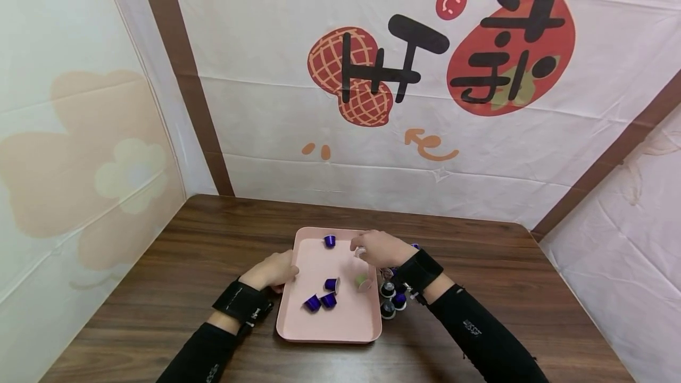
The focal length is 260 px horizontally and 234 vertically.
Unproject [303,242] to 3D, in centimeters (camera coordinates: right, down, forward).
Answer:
(-12.0, 14.2, 62.5)

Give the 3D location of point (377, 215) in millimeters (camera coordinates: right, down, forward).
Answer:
(71, 82, 748)

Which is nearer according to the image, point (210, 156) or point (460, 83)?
point (460, 83)

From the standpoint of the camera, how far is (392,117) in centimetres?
57.0

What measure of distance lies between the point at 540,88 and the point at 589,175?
31.9 centimetres

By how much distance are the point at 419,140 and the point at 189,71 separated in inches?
19.77

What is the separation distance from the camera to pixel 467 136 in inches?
24.02

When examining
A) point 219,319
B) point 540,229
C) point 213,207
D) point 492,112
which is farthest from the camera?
point 540,229

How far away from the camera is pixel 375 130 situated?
1.939 ft

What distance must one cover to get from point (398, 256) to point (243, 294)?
259 mm

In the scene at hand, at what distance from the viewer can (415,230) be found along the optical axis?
0.721m

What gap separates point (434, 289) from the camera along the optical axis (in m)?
0.400

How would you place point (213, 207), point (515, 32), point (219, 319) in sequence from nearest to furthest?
1. point (219, 319)
2. point (515, 32)
3. point (213, 207)

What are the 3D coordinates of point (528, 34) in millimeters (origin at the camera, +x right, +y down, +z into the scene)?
(321, -318, 468)

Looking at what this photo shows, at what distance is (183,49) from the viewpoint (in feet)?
1.491

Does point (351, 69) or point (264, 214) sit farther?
point (264, 214)

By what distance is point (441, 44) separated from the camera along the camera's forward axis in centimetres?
47.3

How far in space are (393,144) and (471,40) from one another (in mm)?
265

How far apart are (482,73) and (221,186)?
702 mm

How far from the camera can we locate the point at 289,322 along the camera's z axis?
1.583 ft

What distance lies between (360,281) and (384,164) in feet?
1.046

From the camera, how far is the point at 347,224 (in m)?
0.697

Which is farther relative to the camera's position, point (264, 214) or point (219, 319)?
point (264, 214)
